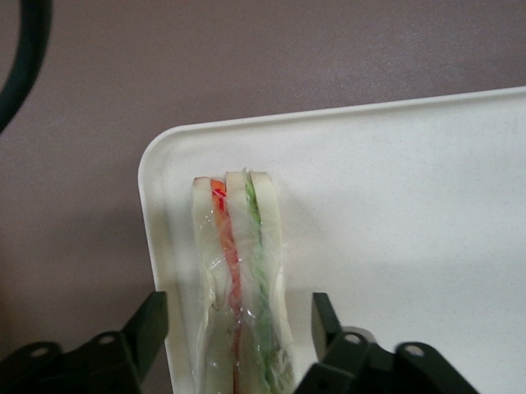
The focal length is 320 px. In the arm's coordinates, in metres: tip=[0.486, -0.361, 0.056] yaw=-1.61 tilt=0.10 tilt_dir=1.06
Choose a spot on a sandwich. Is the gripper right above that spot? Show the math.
Sandwich: pixel (239, 272)
Going straight down, the gripper lands at: (241, 303)
Offset right in the image ≈ 0.000 m
Offset up in the image ≈ 0.017 m
Image right, in the arm's axes = (cos(yaw), sin(yaw)) = (cos(-1.61), sin(-1.61)) = (-0.039, -0.999)
Image up, in the arm's axes = (-sin(yaw), cos(yaw)) = (0.999, -0.039)
Move = offset right × image right + offset up × image up = 0.000 × (-0.039, -0.999) + 0.017 × (0.999, -0.039) = (0.017, -0.001) m
Target = tip + move = (0.486, -0.361) + (0.017, -0.001) = (0.503, -0.362) m
Length of the move = √(0.017² + (-0.001)²) = 0.017 m
Lined up (within 0.02 m)? 0.017 < 0.02, so yes
